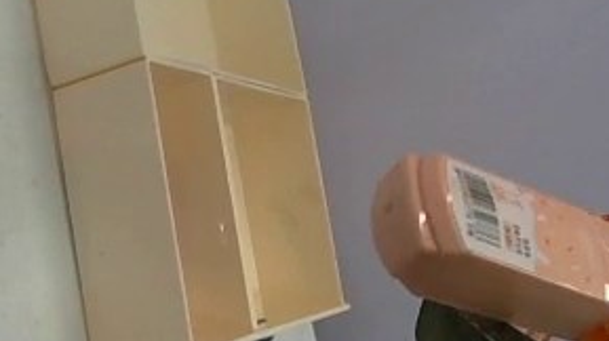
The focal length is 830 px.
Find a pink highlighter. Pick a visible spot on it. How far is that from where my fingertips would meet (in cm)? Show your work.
Where the fingertips would meet: at (188, 307), depth ≈ 14.9 cm
Pink highlighter: at (489, 247), depth ≈ 11.6 cm
Forward = object depth - fingertip depth = 11.6 - 14.9 = -3.3 cm
Right of the fingertips ≈ 4.3 cm
Down from the fingertips ≈ -1.2 cm
Straight-line distance = √(forward² + right² + down²) = √((-3.3)² + 4.3² + (-1.2)²) = 5.6 cm
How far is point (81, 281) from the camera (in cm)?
48.1
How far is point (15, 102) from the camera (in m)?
0.46
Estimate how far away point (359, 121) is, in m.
0.77
